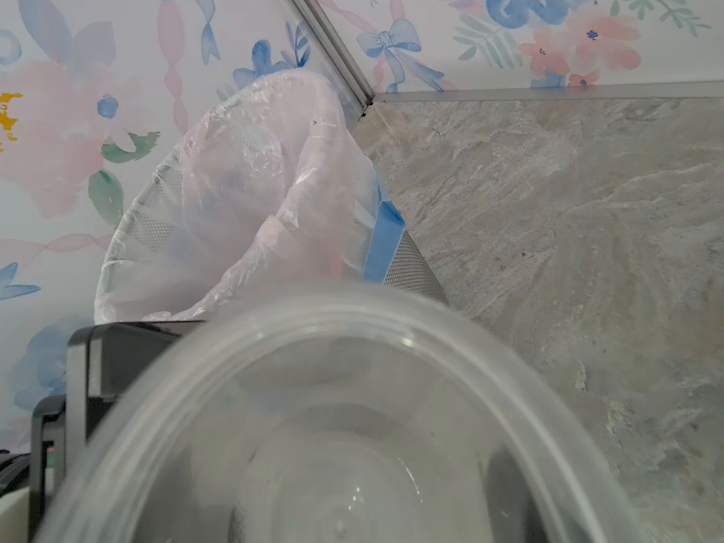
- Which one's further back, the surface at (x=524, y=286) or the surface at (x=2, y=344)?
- The surface at (x=2, y=344).
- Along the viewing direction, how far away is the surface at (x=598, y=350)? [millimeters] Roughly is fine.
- It's roughly 409mm from the lens.
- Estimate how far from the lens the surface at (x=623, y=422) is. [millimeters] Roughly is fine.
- About 373mm.
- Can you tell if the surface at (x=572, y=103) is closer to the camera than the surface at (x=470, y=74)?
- yes
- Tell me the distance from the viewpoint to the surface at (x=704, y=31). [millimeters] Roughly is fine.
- 453mm, roughly.
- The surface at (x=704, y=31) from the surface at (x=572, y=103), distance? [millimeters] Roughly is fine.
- That's roughly 145mm.
